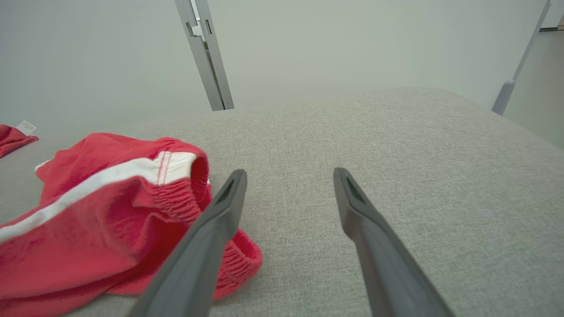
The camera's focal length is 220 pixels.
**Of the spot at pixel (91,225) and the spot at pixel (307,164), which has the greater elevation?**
The spot at pixel (91,225).

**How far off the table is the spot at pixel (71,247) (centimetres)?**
Roughly 3.7 centimetres.

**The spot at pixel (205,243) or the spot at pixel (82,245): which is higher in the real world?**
The spot at pixel (205,243).

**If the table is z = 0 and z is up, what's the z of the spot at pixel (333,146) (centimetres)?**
Roughly 0.0 centimetres.

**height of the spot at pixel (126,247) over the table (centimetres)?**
Roughly 3.9 centimetres.

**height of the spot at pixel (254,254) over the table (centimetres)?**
Roughly 1.8 centimetres.

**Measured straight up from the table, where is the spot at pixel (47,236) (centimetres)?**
Roughly 4.4 centimetres.

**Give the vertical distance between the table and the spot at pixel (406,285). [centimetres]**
Roughly 10.1 centimetres.

